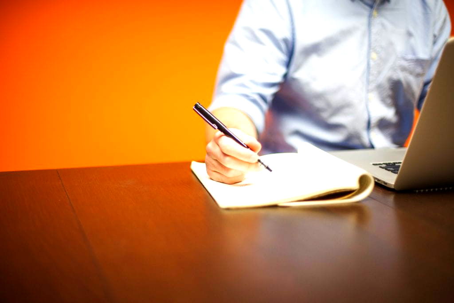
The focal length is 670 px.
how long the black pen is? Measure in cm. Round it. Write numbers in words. fifteen centimetres
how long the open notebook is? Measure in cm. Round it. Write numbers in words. twenty-four centimetres
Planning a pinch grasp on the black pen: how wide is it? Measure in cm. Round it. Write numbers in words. one centimetre
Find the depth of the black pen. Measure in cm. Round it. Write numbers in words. one hundred centimetres
